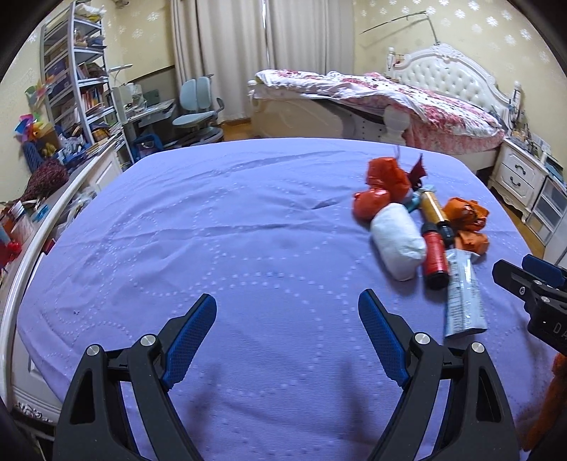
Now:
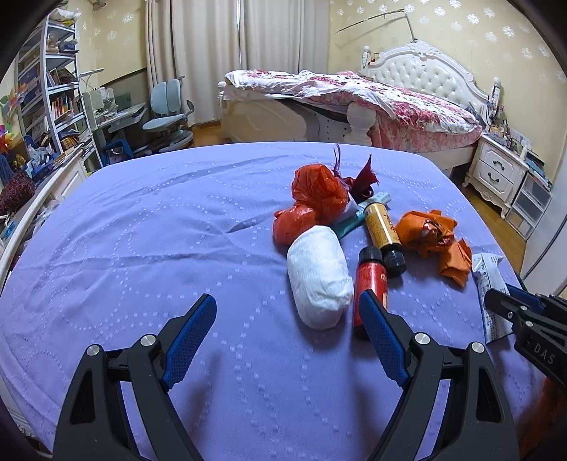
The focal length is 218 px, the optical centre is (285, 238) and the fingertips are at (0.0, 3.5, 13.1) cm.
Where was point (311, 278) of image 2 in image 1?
[399, 236]
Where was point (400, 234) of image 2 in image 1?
[447, 214]
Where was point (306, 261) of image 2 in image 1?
[392, 226]
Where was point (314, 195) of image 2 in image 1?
[387, 180]
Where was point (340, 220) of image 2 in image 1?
[404, 202]
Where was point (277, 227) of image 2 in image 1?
[358, 205]
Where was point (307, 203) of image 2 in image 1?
[383, 187]
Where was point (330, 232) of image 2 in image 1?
[403, 208]
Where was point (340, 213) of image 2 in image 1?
[404, 197]
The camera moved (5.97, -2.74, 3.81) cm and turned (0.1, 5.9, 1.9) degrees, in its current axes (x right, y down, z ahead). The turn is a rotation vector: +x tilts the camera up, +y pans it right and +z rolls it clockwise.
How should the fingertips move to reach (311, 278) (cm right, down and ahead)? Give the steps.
Match in image 1: (399, 236)
Lens distortion: too large to triangulate
Depth by eye ≈ 13.0 cm
Right of the camera = (x - centre x) * depth / focal length = (311 - 285) * 13.0 / 218 = 1.6 cm
Down from the camera = (y - centre y) * depth / focal length = (278 - 238) * 13.0 / 218 = 2.4 cm
From the fingertips = (right, down, depth) - fingertips = (1.6, 2.4, 13.0) - (0.0, 3.5, 13.1) = (1.6, -1.1, -0.1) cm
Would closing now pinch that exact spot? maybe
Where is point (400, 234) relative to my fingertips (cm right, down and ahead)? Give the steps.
Match in image 1: (447, 214)
Lens distortion: too large to triangulate
Depth by eye ≈ 17.2 cm
Right of the camera ≈ 10.1 cm
Down from the camera ≈ -0.3 cm
From the fingertips = (right, down, depth) - fingertips = (10.1, -0.3, 17.2) - (0.0, 3.5, 13.1) = (10.1, -3.8, 4.1) cm
Would closing now pinch that exact spot? no
